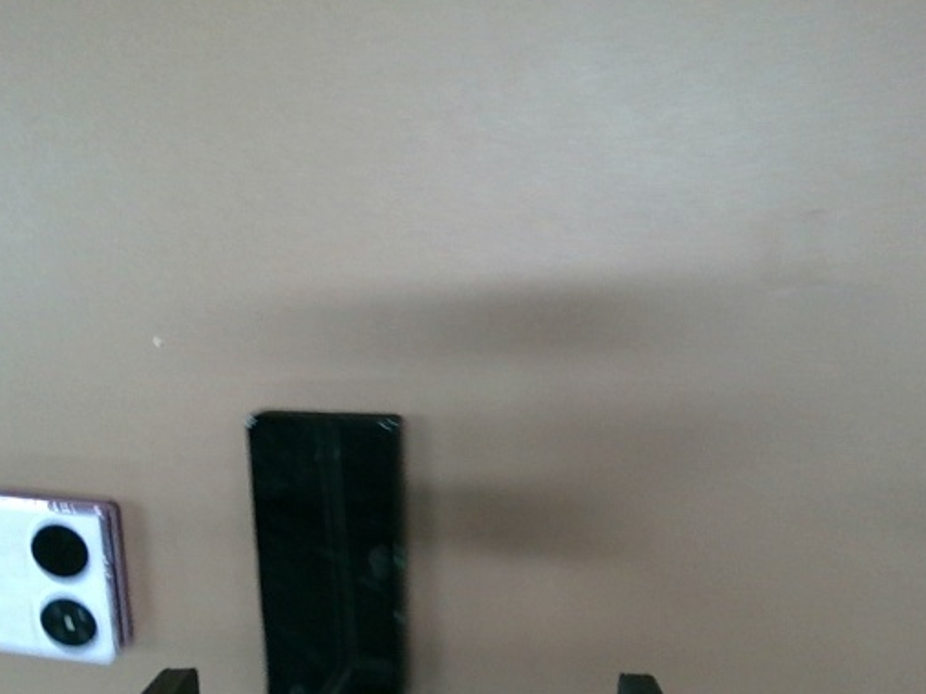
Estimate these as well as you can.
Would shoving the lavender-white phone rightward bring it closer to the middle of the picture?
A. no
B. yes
B. yes
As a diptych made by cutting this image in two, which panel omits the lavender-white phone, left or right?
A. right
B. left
A. right
